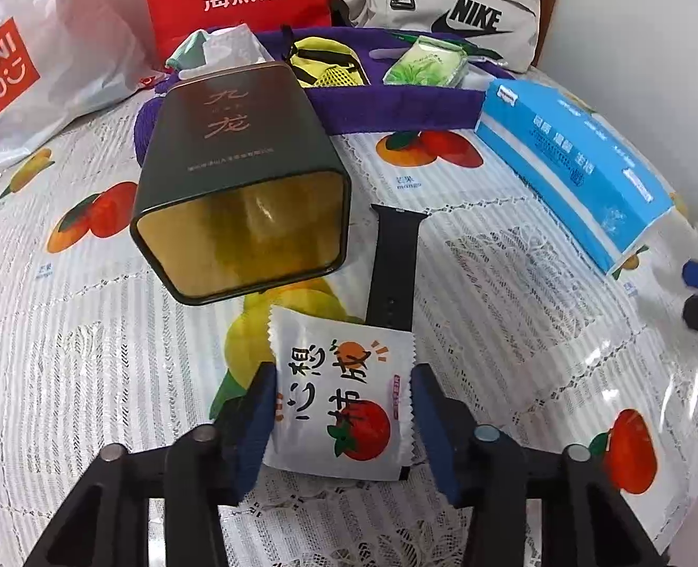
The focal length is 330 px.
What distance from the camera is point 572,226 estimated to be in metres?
0.181

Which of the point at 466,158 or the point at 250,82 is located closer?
the point at 250,82

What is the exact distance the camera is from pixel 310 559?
3.33 inches

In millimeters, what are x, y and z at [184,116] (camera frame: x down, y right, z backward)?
(-76, -74, -119)

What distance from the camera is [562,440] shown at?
0.111m

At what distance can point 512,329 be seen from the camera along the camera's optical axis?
0.464ft

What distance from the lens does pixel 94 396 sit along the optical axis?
0.108 metres

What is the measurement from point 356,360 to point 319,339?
0.055 feet

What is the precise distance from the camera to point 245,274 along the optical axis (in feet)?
0.440

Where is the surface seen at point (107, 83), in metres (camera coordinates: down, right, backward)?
(-0.219, -0.261, -0.228)

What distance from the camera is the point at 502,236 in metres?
0.176

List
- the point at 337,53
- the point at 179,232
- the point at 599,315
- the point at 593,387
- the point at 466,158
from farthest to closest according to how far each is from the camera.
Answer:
the point at 337,53
the point at 466,158
the point at 599,315
the point at 593,387
the point at 179,232

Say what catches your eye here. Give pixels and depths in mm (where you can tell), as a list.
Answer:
- black strap (395, 265): 158 mm
- dark green tin (239, 175): 97 mm
- green wipes pack (427, 64): 229 mm
- Miniso bag (33, 54)
- white snack packet (342, 398): 114 mm
- crumpled pale bag (216, 48): 145 mm

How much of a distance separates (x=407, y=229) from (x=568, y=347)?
10.8 centimetres

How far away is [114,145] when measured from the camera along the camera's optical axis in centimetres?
21.3

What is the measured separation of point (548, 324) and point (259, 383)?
0.139m

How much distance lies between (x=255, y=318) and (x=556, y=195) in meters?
0.205

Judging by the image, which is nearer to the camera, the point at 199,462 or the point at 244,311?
the point at 199,462
